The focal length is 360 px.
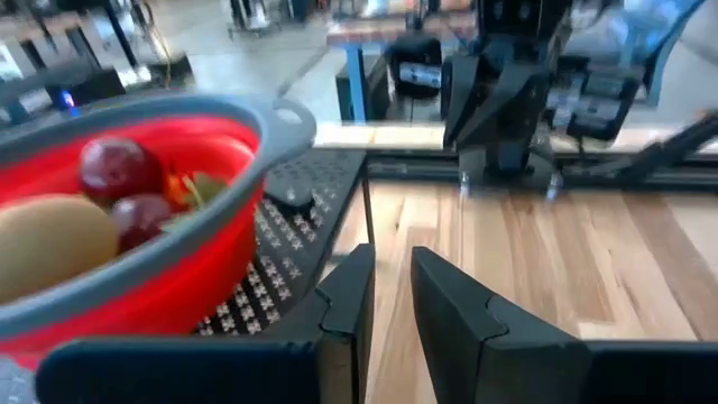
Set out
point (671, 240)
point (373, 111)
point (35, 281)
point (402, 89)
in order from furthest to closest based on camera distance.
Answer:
point (373, 111) → point (671, 240) → point (402, 89) → point (35, 281)

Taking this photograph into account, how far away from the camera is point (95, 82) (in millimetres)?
2663

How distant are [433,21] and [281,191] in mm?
1322

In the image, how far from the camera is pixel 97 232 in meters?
0.166

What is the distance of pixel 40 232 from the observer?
5.93 inches

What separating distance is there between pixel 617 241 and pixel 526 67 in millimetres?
253

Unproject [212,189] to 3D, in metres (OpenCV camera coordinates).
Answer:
(-0.098, -0.010, 0.238)

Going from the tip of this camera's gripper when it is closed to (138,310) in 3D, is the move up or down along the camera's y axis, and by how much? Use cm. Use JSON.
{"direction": "down", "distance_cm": 2.3}

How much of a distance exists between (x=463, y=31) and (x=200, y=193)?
1.319 m

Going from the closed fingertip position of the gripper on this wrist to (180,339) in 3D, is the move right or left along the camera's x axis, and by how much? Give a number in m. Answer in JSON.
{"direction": "left", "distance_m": 0.028}

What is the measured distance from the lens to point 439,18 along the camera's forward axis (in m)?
1.380

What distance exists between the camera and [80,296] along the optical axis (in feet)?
0.384

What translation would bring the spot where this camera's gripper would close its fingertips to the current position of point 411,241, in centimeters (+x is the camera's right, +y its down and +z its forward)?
(4.8, 2.5, 31.8)

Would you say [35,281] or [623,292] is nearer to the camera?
[35,281]

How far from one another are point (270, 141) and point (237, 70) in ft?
13.501

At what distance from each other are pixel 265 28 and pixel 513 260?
5407mm

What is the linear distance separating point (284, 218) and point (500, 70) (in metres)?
0.195

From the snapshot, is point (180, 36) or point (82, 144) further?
point (180, 36)

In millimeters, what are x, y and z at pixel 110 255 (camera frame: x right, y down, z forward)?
(-120, 24, 173)

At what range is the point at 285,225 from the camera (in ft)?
0.850

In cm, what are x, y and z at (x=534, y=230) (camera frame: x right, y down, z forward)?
(20.1, 3.0, 42.1)

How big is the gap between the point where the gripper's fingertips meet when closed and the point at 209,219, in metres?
0.076

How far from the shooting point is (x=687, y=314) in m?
0.316

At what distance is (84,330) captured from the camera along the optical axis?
132mm

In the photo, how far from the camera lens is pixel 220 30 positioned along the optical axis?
5.091 metres

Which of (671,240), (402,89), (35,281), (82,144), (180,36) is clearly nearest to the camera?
(35,281)

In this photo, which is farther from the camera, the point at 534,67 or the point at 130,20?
the point at 130,20
